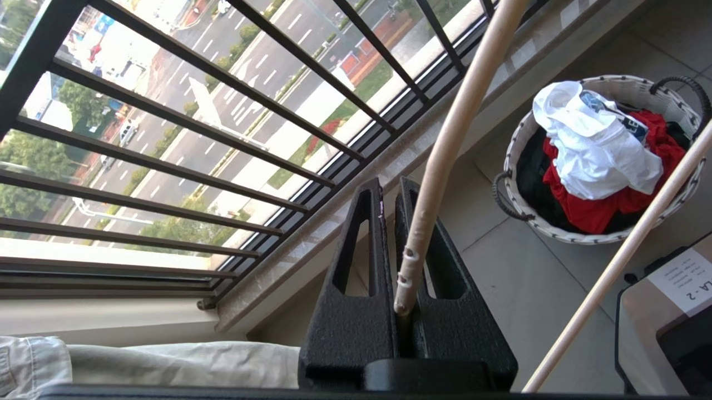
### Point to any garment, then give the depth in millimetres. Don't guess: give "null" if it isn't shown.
(595, 144), 680 millimeters

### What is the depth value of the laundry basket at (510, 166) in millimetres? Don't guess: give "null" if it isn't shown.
894 millimeters

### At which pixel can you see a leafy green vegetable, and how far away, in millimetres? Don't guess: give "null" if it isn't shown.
null

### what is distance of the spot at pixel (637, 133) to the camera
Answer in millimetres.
693 millimeters

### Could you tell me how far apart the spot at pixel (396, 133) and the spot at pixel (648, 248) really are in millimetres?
762 millimeters

